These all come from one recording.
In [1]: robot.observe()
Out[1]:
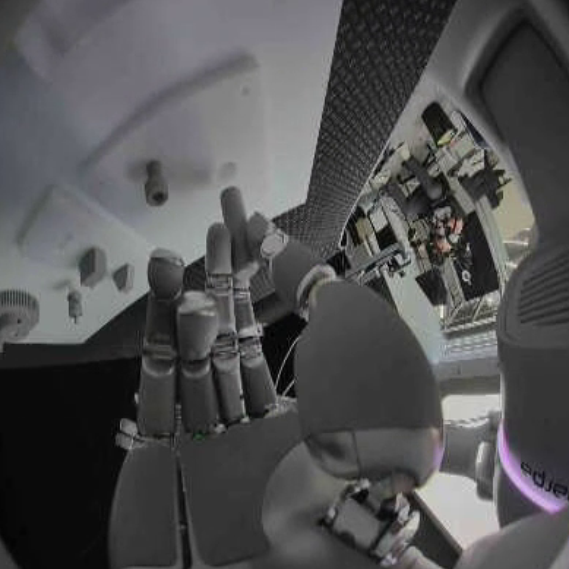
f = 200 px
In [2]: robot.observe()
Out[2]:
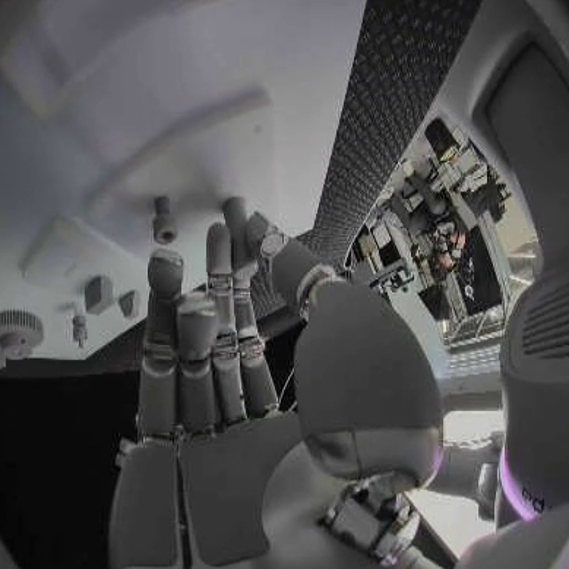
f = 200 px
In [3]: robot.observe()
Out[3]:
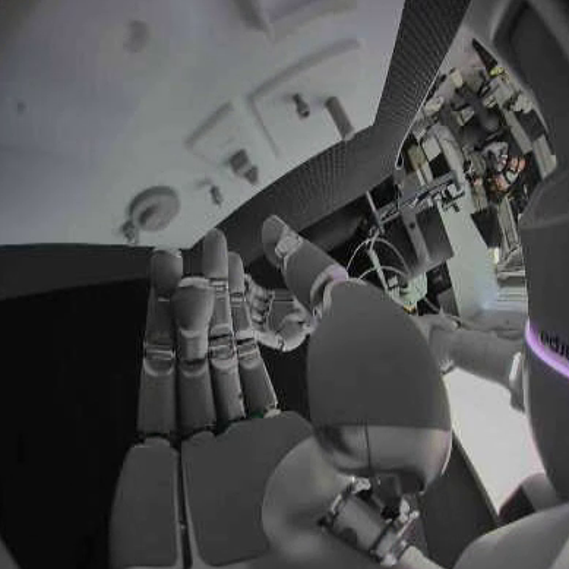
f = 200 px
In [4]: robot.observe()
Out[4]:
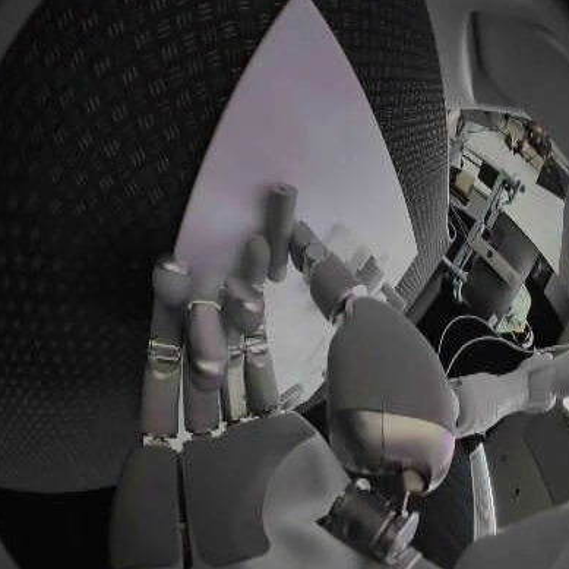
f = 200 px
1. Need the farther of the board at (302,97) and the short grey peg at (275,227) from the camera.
the short grey peg
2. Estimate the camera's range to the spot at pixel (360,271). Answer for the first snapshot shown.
1192 mm
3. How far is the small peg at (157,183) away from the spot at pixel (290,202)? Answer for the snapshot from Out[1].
165 mm
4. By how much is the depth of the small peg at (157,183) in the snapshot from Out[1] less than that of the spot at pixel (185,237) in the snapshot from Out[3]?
228 mm
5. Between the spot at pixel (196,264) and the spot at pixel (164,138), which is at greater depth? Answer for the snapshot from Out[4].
the spot at pixel (196,264)
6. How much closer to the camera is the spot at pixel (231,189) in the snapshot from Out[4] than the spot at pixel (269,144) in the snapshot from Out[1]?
48 mm
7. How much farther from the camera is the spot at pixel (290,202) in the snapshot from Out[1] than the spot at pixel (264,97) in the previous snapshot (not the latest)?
80 mm
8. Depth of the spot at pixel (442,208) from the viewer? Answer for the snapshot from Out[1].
1996 mm
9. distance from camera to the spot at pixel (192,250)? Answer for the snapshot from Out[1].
208 mm
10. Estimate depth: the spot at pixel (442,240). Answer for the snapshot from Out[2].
2104 mm
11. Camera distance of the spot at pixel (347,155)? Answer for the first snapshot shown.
205 mm
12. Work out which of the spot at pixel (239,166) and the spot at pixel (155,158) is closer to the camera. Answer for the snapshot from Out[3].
the spot at pixel (155,158)
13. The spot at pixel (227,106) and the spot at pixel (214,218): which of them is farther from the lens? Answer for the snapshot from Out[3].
the spot at pixel (214,218)
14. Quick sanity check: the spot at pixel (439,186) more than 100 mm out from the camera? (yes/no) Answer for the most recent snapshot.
yes
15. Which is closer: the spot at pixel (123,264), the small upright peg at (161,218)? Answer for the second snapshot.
the small upright peg at (161,218)
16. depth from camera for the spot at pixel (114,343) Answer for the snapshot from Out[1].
286 mm
